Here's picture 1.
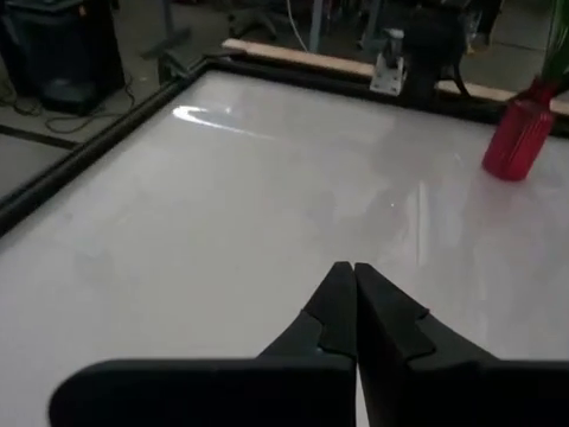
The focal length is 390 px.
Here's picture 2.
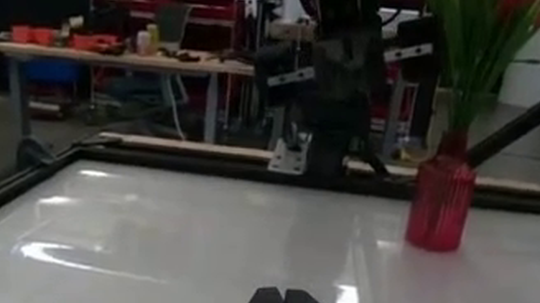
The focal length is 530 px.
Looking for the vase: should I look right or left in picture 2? Right
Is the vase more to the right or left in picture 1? Right
